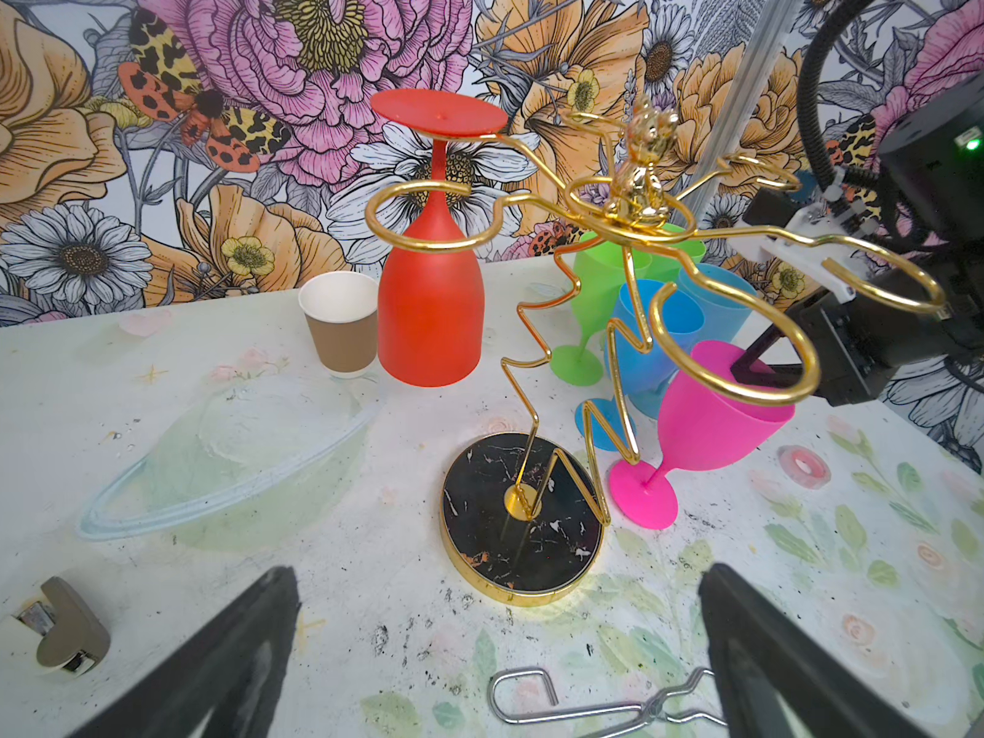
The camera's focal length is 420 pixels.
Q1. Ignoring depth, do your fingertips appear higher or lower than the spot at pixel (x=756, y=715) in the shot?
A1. higher

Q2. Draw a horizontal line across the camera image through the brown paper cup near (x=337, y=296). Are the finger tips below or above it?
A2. below

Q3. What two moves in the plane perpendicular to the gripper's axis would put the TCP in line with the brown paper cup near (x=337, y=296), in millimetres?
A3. 181 mm to the left / 68 mm down

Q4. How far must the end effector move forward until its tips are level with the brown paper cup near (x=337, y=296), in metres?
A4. 0.393 m

